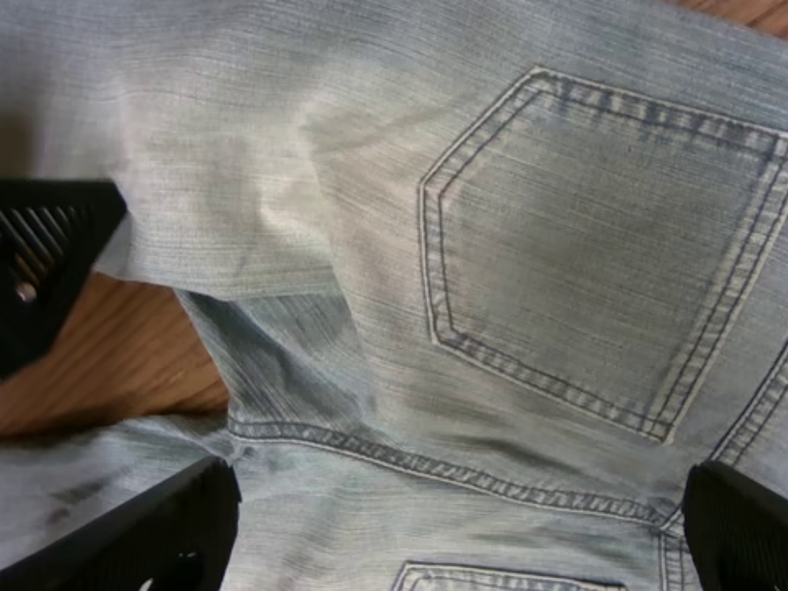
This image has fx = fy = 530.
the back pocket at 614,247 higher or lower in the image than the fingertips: higher
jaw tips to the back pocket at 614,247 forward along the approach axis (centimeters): 14.1
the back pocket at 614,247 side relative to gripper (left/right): right
